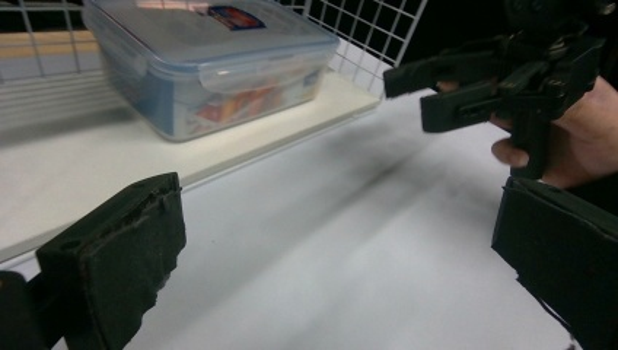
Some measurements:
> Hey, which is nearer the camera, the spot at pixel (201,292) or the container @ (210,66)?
It's the spot at pixel (201,292).
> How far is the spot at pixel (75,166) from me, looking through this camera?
Estimated at 0.20 m.
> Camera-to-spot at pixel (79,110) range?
Around 0.24 m.
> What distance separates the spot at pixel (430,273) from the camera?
Looks like 0.23 m.
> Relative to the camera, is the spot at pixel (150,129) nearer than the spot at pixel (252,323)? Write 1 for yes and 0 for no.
0
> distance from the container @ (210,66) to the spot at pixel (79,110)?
Roughly 0.12 m.
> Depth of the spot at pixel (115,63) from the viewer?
It's about 0.24 m away.
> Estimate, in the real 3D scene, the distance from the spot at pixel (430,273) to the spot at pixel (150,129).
approx 0.24 m
